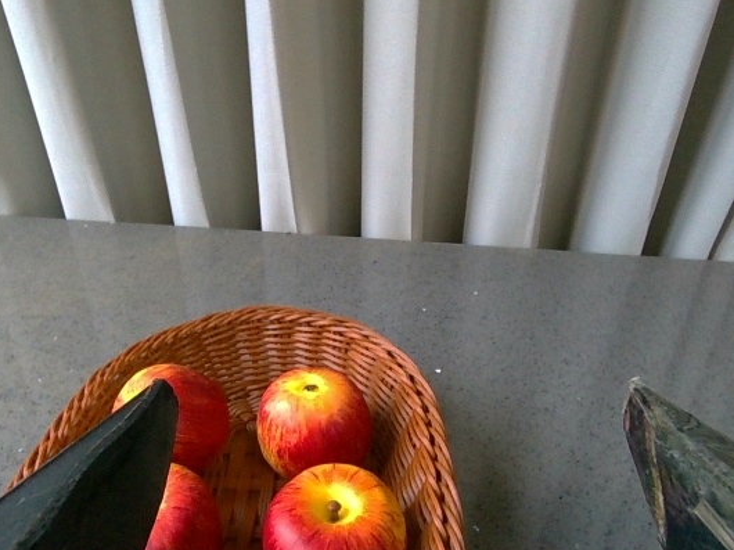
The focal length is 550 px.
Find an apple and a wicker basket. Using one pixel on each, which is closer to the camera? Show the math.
Apple: pixel (335, 539), depth ≈ 25.1 cm
Wicker basket: pixel (245, 345), depth ≈ 42.7 cm
Depths: 25.1 < 42.7
Answer: apple
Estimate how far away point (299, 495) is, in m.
0.27
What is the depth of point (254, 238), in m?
0.69
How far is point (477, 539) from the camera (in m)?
0.34
